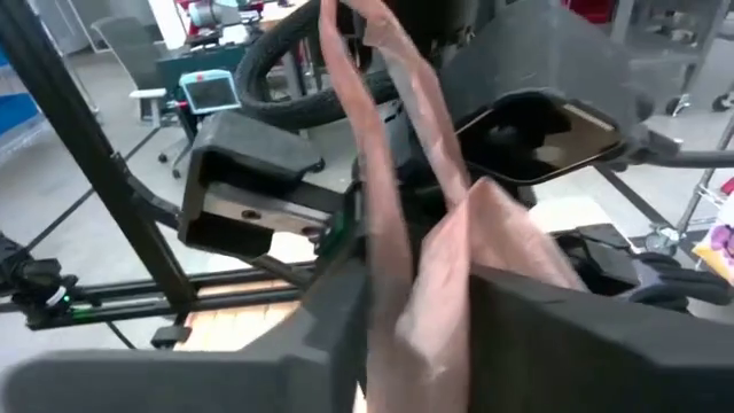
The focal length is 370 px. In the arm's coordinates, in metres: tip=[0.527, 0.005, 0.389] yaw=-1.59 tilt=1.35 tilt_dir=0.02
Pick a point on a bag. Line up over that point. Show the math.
Bag: at (485, 234)
Spot straight below the gripper: (404, 271)
Error right in the picture ~ 0.021 m
Error up in the picture ~ -0.010 m (measured parallel to the ground, though from here the point appears above the landing spot)
Picture right, in the arm's axes = (cos(yaw), sin(yaw)) = (cos(-1.59), sin(-1.59)) = (-0.019, -1.000)
Picture up, in the arm's axes = (-sin(yaw), cos(yaw)) = (1.000, -0.019)
Move = error right * picture right + error up * picture up = 0.021 * (-0.019, -1.000) + (-0.010) * (1.000, -0.019) = (-0.010, -0.021) m
New position = tip + move = (0.527, 0.005) + (-0.010, -0.021) = (0.517, -0.016) m
Distance to move = sqrt((-0.010)**2 + (-0.021)**2) = 0.023 m
Lined up before moving (within 0.02 m)? 0.023 >= 0.02, so no
